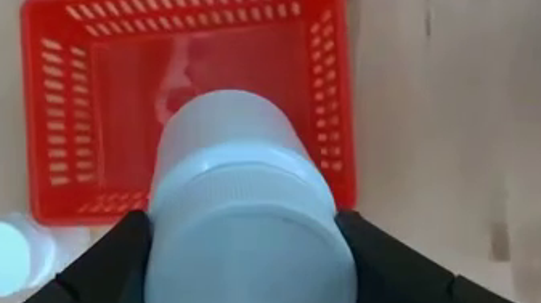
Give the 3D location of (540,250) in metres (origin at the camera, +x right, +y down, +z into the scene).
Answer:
(0.143, 0.054, 0.300)

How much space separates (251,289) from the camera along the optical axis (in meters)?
0.082

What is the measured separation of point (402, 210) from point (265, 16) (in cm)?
12.9

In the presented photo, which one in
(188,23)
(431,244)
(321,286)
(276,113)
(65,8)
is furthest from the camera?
(431,244)

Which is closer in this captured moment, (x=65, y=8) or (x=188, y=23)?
(x=65, y=8)

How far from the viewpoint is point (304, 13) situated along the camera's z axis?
27.5cm

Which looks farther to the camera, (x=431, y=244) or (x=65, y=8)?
(x=431, y=244)

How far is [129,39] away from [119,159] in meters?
0.069

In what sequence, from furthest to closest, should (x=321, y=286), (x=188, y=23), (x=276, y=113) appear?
(x=188, y=23), (x=276, y=113), (x=321, y=286)

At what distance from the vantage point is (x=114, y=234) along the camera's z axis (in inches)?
3.52

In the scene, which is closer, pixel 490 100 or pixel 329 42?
pixel 329 42

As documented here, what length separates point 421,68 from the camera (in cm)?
29.0

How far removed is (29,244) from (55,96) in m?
0.076

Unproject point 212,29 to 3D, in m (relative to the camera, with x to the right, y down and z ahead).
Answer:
(-0.033, -0.067, 0.288)

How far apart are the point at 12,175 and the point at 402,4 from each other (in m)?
0.243

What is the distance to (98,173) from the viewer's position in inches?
11.39

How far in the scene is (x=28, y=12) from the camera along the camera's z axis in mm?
237

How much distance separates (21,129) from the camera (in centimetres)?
29.8

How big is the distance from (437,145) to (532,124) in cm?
4.9

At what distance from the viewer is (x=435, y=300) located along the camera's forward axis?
72 mm

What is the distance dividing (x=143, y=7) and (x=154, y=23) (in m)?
0.021

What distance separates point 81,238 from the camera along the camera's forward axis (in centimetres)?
27.7

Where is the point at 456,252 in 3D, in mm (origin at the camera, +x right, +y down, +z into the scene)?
(101, 56, 302)
